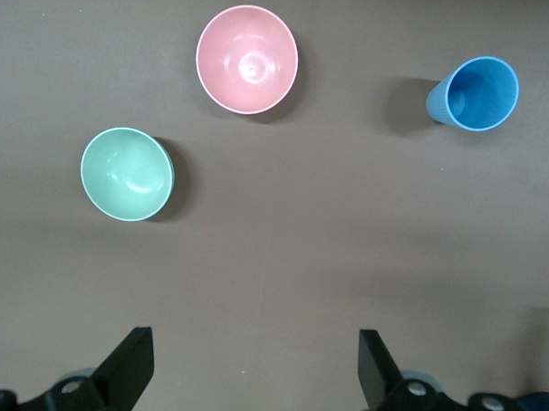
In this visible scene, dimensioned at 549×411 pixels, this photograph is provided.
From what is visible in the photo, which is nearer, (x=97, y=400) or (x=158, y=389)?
(x=97, y=400)

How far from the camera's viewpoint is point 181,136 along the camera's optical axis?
21.45 inches

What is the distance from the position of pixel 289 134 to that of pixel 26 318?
0.569 metres

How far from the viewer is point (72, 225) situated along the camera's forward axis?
1.933 ft

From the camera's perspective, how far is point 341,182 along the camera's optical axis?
535mm

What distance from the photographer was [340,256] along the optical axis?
557 mm

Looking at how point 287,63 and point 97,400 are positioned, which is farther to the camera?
point 287,63

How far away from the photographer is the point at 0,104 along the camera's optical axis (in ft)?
1.835

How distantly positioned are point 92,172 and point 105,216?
0.092 meters

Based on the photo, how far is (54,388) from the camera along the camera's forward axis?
4.10 inches

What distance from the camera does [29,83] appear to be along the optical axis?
1.800 ft

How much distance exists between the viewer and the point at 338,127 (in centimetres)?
52.0

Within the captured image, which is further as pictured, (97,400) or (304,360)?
(304,360)

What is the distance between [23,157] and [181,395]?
1.609 feet

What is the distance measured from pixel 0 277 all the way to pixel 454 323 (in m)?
0.781

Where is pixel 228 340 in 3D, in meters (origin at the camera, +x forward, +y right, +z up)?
(0.604, -0.079, -0.234)

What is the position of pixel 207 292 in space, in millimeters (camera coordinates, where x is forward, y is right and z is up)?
(590, -112, -147)

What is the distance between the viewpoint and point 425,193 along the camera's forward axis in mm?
527

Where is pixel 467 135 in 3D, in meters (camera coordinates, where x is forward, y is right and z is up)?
(0.506, 0.282, 0.103)

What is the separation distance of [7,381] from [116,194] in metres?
0.447

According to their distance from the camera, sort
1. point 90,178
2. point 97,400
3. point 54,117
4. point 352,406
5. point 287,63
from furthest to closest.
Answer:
point 352,406, point 54,117, point 90,178, point 287,63, point 97,400

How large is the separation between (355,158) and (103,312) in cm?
50.2

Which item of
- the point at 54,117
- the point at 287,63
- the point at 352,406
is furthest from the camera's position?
the point at 352,406
